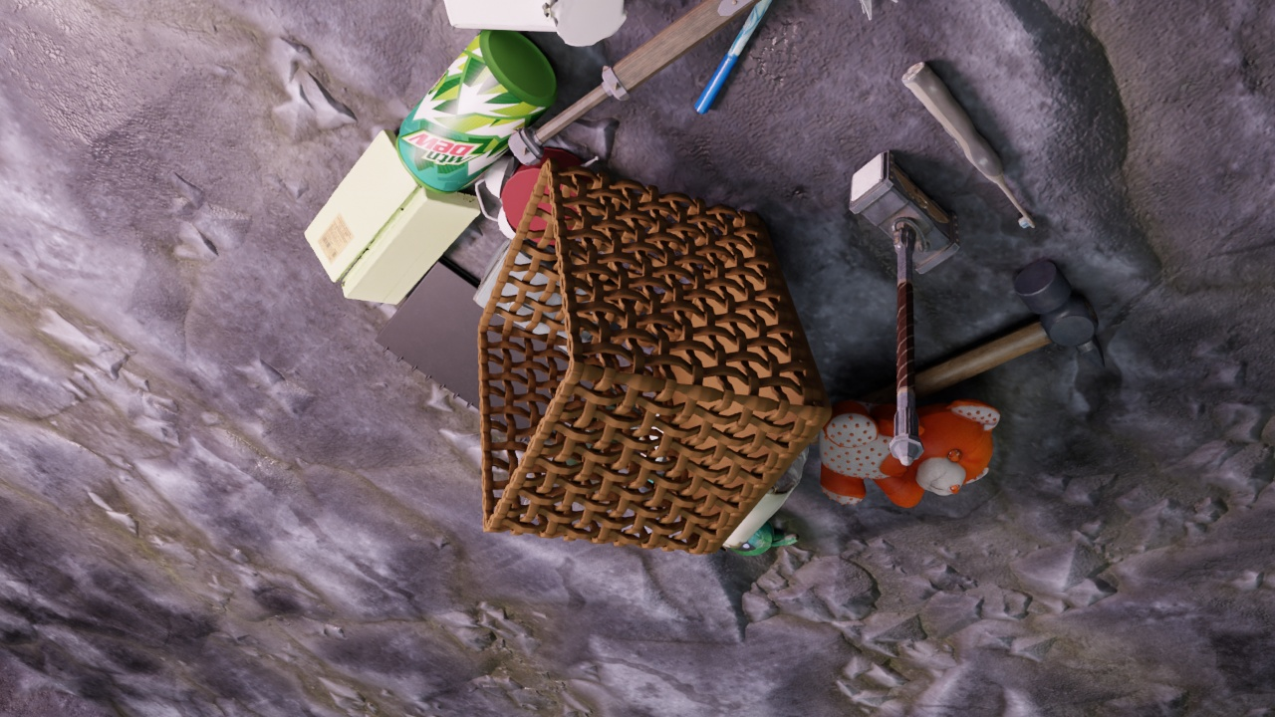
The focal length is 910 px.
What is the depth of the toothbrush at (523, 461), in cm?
104.2
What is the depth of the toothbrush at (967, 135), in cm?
76.4
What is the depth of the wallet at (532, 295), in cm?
95.4
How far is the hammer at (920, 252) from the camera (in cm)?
70.0
